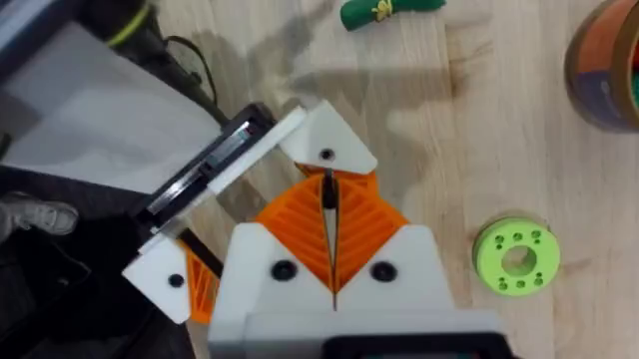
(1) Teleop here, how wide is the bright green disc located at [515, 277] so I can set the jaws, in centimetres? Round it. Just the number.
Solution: 9
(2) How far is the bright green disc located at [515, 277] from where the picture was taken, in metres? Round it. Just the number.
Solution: 0.40
